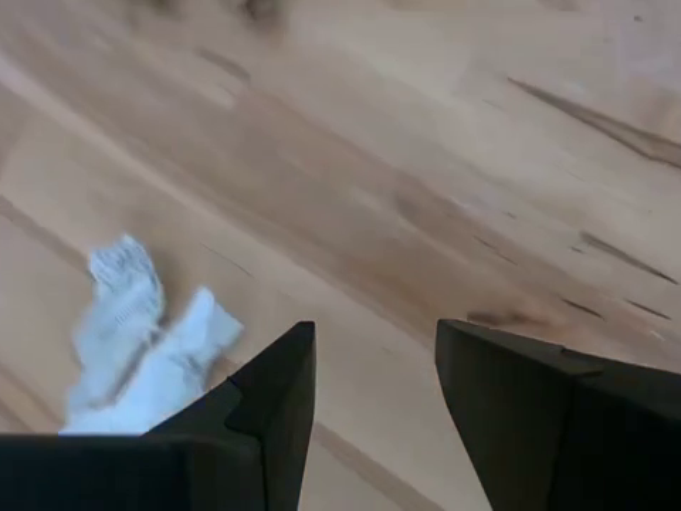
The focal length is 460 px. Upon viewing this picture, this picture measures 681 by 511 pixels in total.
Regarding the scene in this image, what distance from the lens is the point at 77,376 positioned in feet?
0.667

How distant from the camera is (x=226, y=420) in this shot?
0.196 feet

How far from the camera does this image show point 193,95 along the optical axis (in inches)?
7.61

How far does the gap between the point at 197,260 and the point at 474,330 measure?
132 mm

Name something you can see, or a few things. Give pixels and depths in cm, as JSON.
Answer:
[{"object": "crumpled white paper", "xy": [141, 342], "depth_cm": 19.1}]

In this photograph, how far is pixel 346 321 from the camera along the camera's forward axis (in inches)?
7.28

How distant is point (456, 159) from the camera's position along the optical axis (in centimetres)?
17.8

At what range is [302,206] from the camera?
0.187 metres

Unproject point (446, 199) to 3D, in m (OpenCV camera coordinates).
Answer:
(0.041, -0.022, 0.179)

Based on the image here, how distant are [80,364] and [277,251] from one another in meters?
0.105

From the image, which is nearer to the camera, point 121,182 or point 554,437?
point 554,437

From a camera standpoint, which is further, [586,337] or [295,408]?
[586,337]

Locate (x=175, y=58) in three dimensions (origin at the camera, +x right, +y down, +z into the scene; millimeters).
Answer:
(-71, -84, 194)

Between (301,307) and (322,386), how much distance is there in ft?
0.110

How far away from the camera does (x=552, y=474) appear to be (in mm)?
63

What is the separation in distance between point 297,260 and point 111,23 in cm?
13.3

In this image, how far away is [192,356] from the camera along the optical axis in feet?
0.576

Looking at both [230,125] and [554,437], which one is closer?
[554,437]
